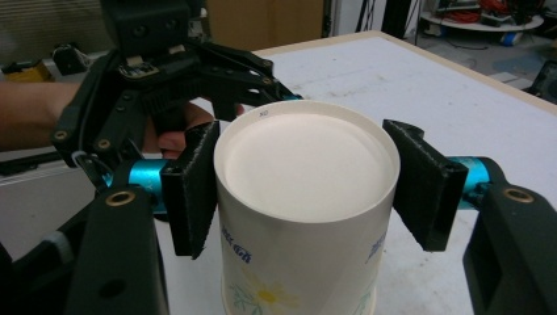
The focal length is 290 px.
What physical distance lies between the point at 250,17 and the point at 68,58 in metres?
1.302

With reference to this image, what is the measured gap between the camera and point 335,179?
0.269 feet

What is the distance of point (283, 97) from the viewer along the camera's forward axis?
0.618ft

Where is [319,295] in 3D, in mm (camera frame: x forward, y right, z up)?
(85, 12, -41)

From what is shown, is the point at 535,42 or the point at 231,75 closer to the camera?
the point at 231,75

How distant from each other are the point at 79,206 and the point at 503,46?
3011 mm

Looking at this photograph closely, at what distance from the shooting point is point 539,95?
1253 mm

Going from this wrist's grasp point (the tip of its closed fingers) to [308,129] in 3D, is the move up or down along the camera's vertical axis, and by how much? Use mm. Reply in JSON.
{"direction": "up", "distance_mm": 18}

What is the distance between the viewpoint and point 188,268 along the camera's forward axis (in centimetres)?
21.6

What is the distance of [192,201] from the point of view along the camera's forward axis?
78mm

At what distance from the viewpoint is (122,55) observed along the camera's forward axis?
0.161 meters

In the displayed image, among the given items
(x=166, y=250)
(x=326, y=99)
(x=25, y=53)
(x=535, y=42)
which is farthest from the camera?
(x=535, y=42)

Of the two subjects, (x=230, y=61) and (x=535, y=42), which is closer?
(x=230, y=61)

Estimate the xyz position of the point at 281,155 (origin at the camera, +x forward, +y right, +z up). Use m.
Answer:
(0.090, 0.001, 0.001)

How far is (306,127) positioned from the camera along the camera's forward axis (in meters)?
0.099

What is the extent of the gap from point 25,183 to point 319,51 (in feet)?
4.431

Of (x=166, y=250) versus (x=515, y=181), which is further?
(x=515, y=181)

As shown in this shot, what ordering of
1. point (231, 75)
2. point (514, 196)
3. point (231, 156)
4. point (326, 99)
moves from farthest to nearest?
point (326, 99) → point (231, 75) → point (231, 156) → point (514, 196)

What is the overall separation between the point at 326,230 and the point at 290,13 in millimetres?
1900

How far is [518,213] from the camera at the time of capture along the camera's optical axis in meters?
0.062

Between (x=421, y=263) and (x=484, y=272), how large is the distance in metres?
0.163

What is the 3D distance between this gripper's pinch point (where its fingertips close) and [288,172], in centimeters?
2.9

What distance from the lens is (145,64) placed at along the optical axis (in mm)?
166

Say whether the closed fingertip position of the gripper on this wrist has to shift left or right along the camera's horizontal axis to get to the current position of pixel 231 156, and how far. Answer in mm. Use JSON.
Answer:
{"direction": "left", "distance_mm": 24}

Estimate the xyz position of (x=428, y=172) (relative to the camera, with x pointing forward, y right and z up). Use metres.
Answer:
(0.078, 0.042, -0.004)

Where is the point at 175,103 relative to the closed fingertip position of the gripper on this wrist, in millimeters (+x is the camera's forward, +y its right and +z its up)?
(69, -75, 43)

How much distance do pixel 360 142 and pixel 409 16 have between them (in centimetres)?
153.2
